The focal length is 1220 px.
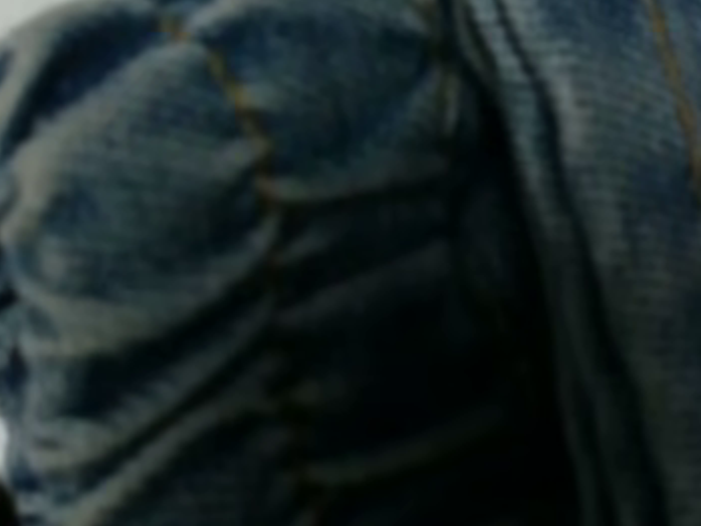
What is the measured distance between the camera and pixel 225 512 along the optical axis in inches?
3.35

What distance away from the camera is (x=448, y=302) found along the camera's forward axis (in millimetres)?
91

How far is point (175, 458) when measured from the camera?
84mm

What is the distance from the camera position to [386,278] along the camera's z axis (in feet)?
0.29

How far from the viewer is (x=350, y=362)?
8.8cm

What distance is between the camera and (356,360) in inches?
3.48

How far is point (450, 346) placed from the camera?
0.300 ft

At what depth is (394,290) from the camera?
89 mm
